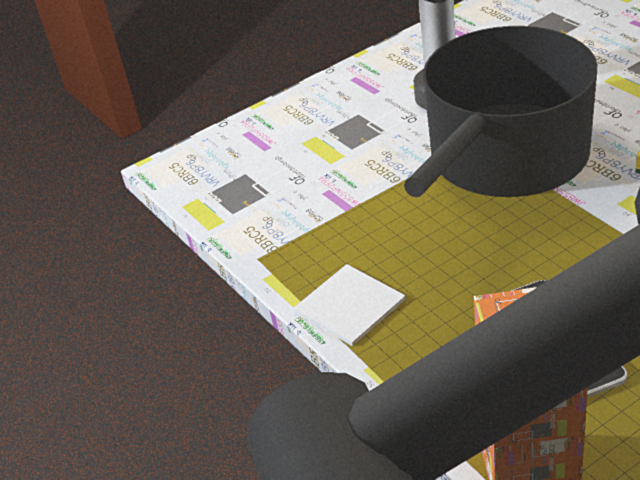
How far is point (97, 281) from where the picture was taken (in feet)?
7.396

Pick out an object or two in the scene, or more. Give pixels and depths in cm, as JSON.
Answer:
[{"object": "pot", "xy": [508, 87], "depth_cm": 127.6}]

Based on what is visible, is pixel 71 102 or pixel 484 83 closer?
pixel 484 83

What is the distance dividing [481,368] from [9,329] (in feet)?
6.340

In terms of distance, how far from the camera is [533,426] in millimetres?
773

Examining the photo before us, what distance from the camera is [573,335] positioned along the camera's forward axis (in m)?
0.389

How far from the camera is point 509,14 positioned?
58.18 inches

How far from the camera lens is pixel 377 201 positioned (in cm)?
117.9

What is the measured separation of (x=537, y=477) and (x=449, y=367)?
46.0 centimetres

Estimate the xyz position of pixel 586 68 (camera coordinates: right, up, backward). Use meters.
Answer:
(0.317, 0.204, -1.173)

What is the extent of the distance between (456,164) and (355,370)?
0.307 metres

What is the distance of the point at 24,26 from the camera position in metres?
3.302

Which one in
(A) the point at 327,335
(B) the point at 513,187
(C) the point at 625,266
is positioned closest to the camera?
(C) the point at 625,266

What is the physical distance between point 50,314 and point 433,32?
1276 mm

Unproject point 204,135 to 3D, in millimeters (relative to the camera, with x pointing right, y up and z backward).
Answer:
(-156, 142, -1337)

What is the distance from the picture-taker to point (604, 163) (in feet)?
3.862

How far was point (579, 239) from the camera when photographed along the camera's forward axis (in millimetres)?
1081
